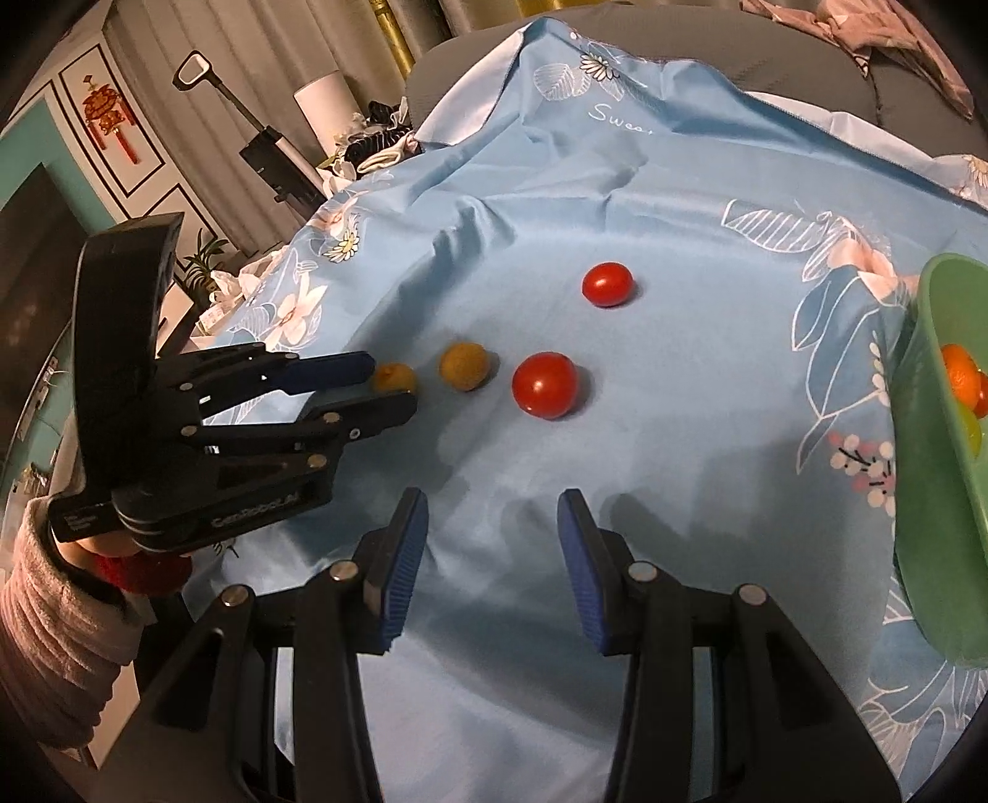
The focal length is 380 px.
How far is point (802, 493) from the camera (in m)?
0.11
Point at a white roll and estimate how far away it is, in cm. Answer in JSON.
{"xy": [327, 104], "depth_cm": 76.9}
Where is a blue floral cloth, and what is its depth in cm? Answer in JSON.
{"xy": [728, 436], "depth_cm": 14.4}
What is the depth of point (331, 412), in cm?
14.6
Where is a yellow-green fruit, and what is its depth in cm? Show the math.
Position in the image: (464, 366)
Edge pixels: (448, 383), (483, 347)
Size in the image = sqrt((483 - 448)^2 + (383 - 347)^2) = 50 px
Physical size ≈ 2.6 cm
Depth = focal length * physical size / size in the image = 380 * 2.6 / 50 = 19.8 cm
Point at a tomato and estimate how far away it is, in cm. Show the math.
Position in the image: (547, 380)
Edge pixels: (512, 377), (577, 391)
Size in the image = sqrt((577 - 512)^2 + (391 - 377)^2) = 66 px
Physical size ≈ 3.0 cm
Depth = focal length * physical size / size in the image = 380 * 3.0 / 66 = 17.3 cm
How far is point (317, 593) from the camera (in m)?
0.07
